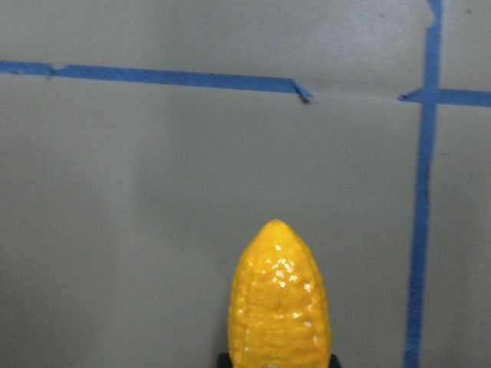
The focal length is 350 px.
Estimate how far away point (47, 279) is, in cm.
26.3
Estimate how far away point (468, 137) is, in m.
0.230
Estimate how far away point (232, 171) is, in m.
0.248
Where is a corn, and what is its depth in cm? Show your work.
Position in the image: (278, 317)
Edge pixels: (232, 294), (324, 294)
Size in the image = 324 - 232 = 92 px
Actual size: about 3.8 cm
Depth = focal length * actual size / size in the image = 350 * 3.8 / 92 = 14.5 cm
